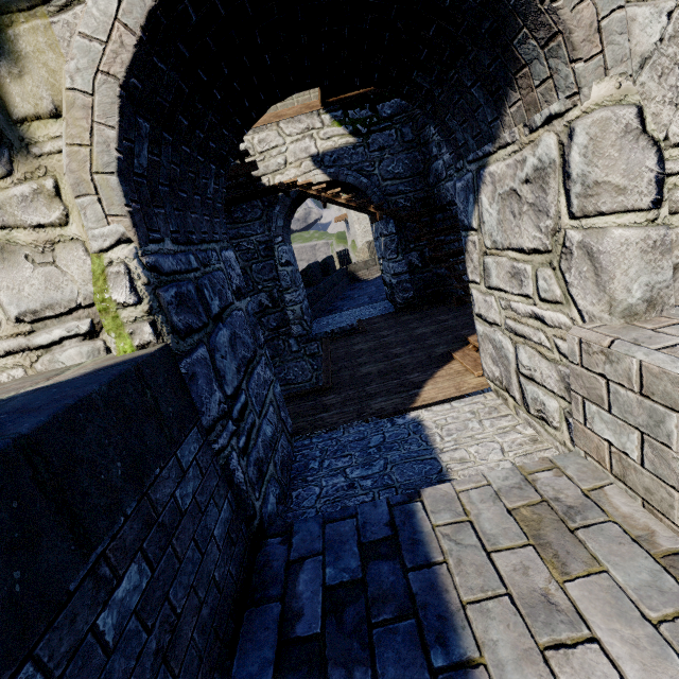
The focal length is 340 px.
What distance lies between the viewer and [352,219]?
43.6 meters

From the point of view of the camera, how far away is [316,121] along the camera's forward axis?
902 centimetres

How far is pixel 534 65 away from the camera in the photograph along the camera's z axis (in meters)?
2.22

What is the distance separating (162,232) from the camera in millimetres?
2410

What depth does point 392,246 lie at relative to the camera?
31.9 ft

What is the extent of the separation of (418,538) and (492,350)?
265cm

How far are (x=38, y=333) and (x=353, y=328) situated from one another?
8.69 m

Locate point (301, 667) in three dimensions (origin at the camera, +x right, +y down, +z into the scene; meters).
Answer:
(-0.20, 1.73, 1.79)

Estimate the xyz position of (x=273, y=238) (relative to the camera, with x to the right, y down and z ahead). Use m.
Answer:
(-1.90, -2.90, 9.70)

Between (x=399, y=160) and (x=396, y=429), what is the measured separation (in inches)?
311

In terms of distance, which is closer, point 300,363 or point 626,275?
point 626,275

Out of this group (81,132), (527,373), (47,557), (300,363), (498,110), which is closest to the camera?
(47,557)

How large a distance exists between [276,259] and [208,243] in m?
6.58

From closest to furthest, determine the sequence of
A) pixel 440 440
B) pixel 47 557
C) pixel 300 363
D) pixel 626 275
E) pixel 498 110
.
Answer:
pixel 47 557, pixel 626 275, pixel 498 110, pixel 440 440, pixel 300 363

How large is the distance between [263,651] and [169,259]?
2.49m

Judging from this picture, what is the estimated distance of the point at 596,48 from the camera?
6.26ft

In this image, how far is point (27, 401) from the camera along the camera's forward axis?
1552 mm

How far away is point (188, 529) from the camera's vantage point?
188cm

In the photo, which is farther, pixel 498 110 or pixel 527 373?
pixel 527 373

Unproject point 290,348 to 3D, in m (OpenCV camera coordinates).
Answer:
(-1.55, 0.28, 10.68)

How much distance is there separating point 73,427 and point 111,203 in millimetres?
1369

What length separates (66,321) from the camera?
2.25 meters

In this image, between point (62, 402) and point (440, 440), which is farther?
point (440, 440)
